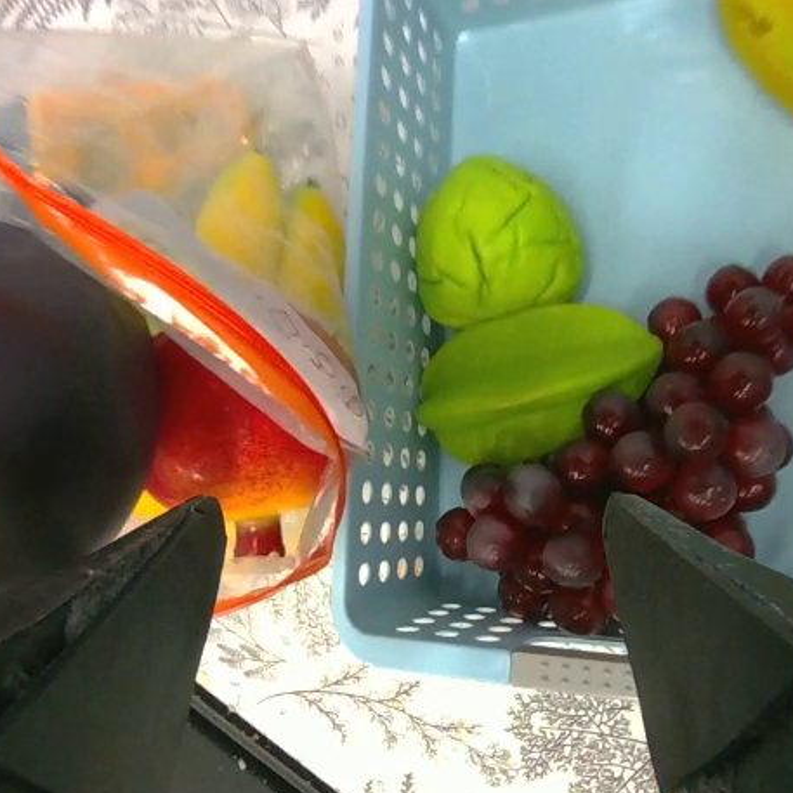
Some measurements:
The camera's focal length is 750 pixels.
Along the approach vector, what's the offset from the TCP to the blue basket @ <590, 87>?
approx. 24.8 cm
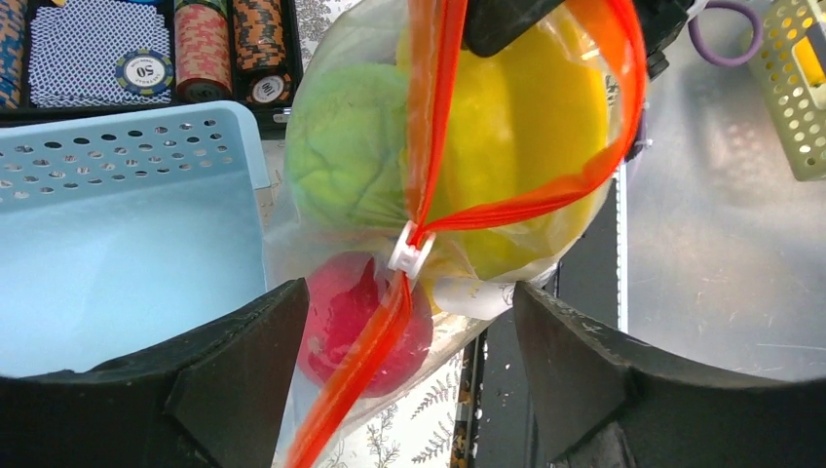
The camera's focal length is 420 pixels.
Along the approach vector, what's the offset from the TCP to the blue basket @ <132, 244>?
approx. 11.3 cm
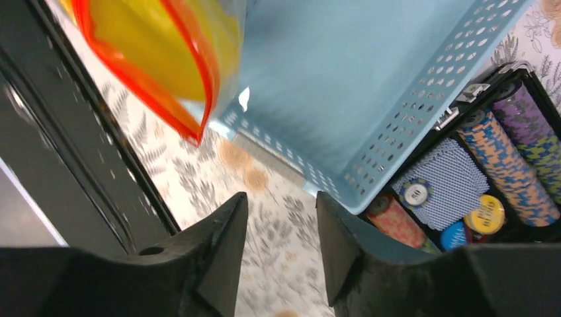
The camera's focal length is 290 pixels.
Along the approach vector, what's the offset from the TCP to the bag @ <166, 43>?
approx. 2.5 cm
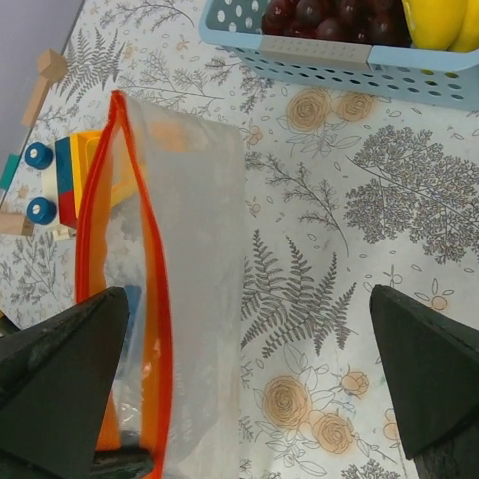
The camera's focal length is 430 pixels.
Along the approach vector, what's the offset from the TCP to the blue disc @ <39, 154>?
approx. 27.3 cm
